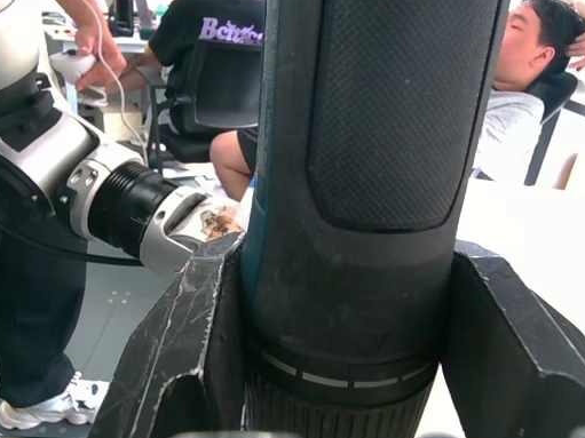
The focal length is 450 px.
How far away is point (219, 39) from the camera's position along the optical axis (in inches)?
51.75

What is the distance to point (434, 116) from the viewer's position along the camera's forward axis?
0.06 m

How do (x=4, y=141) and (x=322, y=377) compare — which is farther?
(x=4, y=141)

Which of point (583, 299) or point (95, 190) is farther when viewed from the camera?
point (583, 299)

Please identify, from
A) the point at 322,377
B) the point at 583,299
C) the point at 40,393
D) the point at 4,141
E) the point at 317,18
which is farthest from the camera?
the point at 40,393

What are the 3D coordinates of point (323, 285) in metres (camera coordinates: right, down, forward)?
(0.005, 0.010, 0.070)

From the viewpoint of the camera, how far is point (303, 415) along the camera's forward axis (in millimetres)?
82

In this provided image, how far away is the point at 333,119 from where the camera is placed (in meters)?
0.06

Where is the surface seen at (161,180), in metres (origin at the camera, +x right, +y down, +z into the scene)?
(-0.082, -0.025, 0.287)

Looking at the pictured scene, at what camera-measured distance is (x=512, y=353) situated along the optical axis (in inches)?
2.42

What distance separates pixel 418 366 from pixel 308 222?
0.04 m

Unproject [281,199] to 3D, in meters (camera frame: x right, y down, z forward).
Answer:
(-0.002, -0.003, 0.068)

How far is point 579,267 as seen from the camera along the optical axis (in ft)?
1.48

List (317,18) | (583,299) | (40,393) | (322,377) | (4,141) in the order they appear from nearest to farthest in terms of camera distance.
(317,18), (322,377), (4,141), (583,299), (40,393)

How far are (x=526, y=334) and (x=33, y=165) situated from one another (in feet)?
0.95

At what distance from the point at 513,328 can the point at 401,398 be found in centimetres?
2.8

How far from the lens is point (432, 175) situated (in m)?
0.07

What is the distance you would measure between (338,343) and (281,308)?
0.01 m

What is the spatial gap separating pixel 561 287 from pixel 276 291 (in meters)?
0.42

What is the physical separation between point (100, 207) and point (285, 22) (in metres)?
0.25

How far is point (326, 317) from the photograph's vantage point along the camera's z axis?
0.236 ft

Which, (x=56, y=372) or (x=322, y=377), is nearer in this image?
(x=322, y=377)

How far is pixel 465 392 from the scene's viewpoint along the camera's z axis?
76 millimetres
